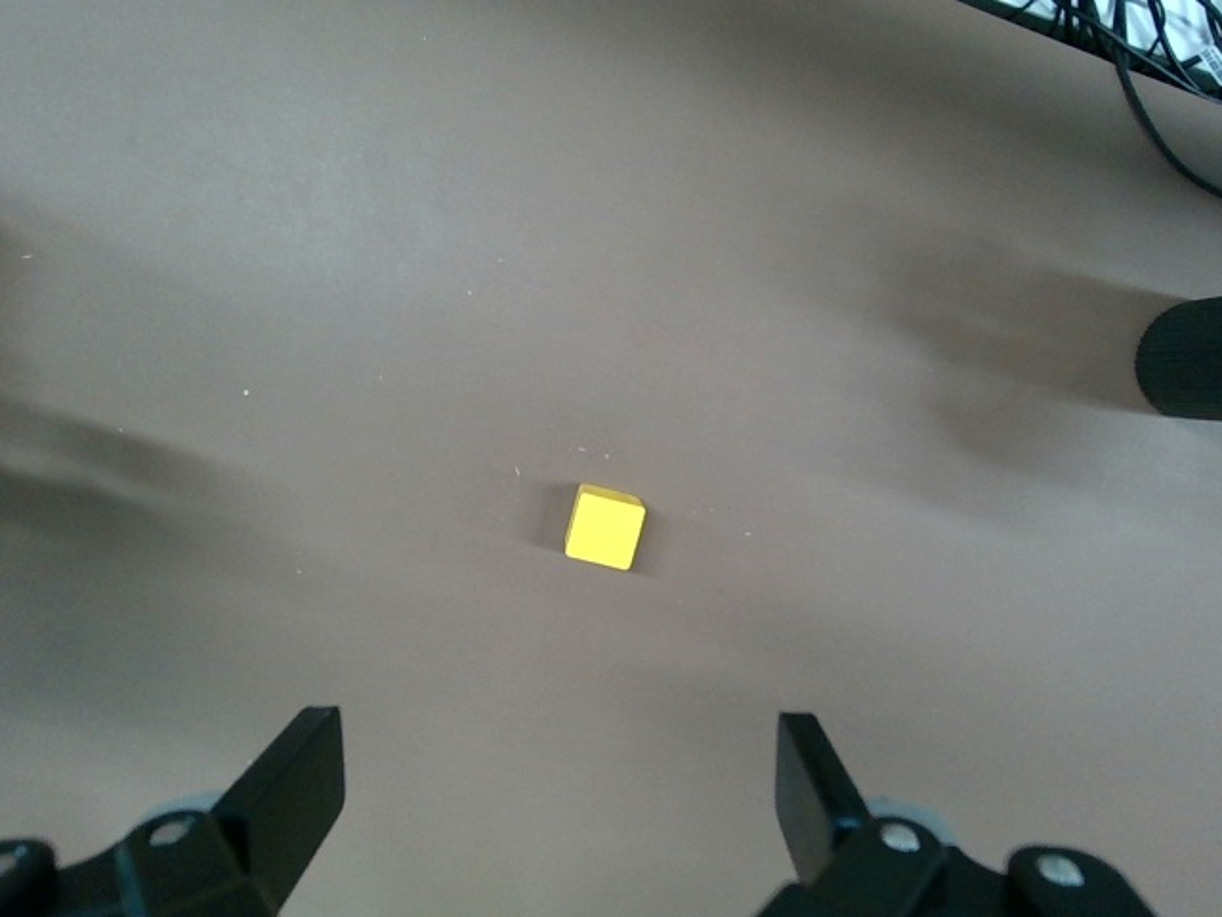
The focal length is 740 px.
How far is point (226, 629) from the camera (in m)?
0.596
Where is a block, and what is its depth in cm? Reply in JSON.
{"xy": [606, 526], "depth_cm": 54.8}
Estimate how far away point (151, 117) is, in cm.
54.8
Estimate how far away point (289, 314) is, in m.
0.569
